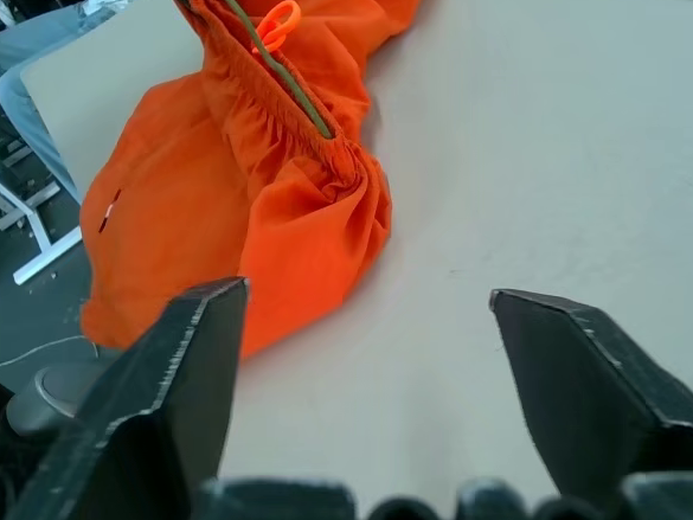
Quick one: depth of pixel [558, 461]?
7.6 cm.
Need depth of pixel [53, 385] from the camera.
38.8 cm.
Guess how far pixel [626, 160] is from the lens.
24.0 cm.
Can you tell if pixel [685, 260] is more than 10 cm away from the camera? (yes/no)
Yes.
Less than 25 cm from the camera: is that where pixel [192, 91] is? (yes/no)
No.
